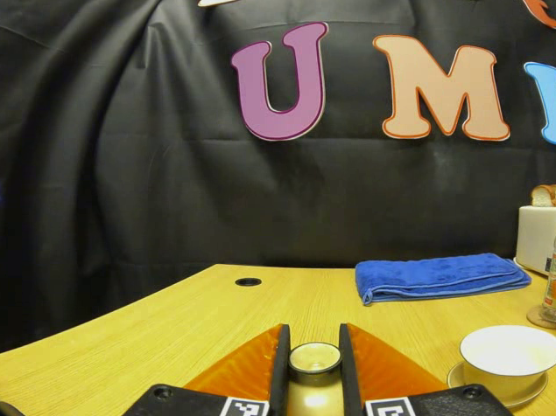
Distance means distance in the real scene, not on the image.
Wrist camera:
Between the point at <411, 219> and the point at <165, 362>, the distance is 0.572 m.
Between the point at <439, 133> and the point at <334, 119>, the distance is 0.248 m.
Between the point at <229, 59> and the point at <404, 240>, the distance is 0.703 m.
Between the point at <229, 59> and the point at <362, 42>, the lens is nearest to the point at <362, 42>.
